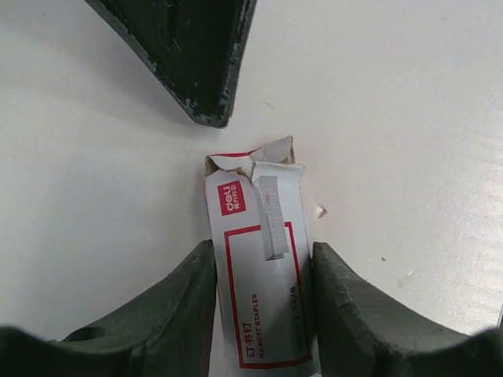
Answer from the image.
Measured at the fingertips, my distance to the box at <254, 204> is 0.9 in.
